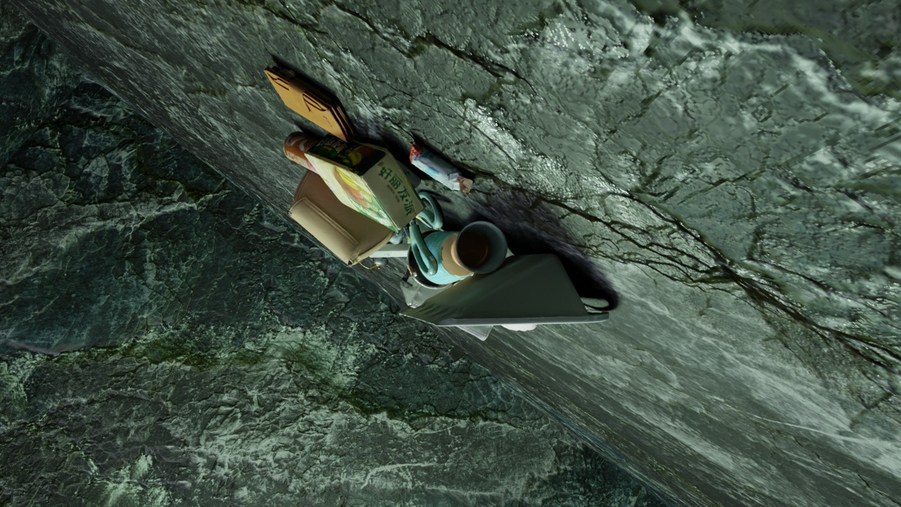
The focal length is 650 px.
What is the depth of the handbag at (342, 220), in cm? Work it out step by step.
Edge pixels: (300, 181), (384, 245)
True span: about 20.6 cm
Span in the image = sqrt((384 - 300)^2 + (245 - 181)^2) = 106 px
Distance from the camera = focal length * true span / span in the image = 650 * 20.6 / 106 = 126.3 cm
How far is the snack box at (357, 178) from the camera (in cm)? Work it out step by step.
Edge pixels: (327, 136), (405, 225)
True span: about 19.0 cm
Span in the image = sqrt((405 - 327)^2 + (225 - 136)^2) = 118 px
Distance from the camera = focal length * true span / span in the image = 650 * 19.0 / 118 = 104.7 cm
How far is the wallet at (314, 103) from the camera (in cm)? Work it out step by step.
Edge pixels: (264, 71), (353, 131)
True span: about 16.2 cm
Span in the image = sqrt((353 - 264)^2 + (131 - 71)^2) = 107 px
Distance from the camera = focal length * true span / span in the image = 650 * 16.2 / 107 = 98.4 cm
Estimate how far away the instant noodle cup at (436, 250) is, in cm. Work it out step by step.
Edge pixels: (413, 274), (472, 274)
True span: about 10.4 cm
Span in the image = 472 - 413 = 59 px
Distance from the camera = focal length * true span / span in the image = 650 * 10.4 / 59 = 114.6 cm
